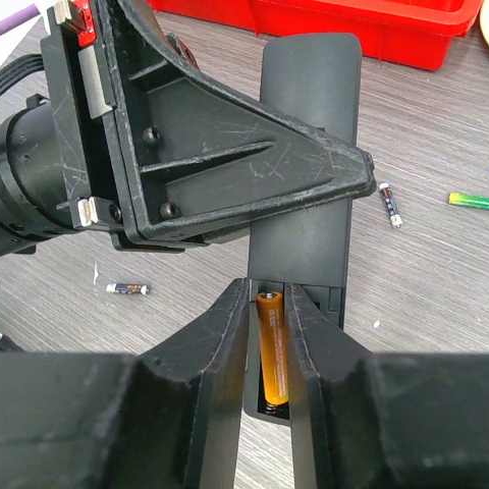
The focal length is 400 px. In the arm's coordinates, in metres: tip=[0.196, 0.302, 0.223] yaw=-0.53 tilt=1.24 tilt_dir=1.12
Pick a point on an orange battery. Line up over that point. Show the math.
Orange battery: pixel (269, 303)
Spot straight below the gripper: (265, 292)
Error right in the picture ≈ 0.004 m
Error up in the picture ≈ -0.006 m
Picture right, in the arm's axes = (cos(yaw), sin(yaw)) = (cos(-0.53), sin(-0.53)) = (0.863, -0.506)
Picture up, in the arm's axes = (-sin(yaw), cos(yaw)) = (0.506, 0.863)
Move = error right · picture right + error up · picture up = 0.004 · (0.863, -0.506) + (-0.006) · (0.506, 0.863) = (0.000, -0.007) m
Target = tip + move = (0.196, 0.302) + (0.000, -0.007) = (0.196, 0.295) m
Length of the move = √(0.000² + (-0.007)²) = 0.007 m
Lined up before moving (within 0.02 m)? 0.007 < 0.02, so yes
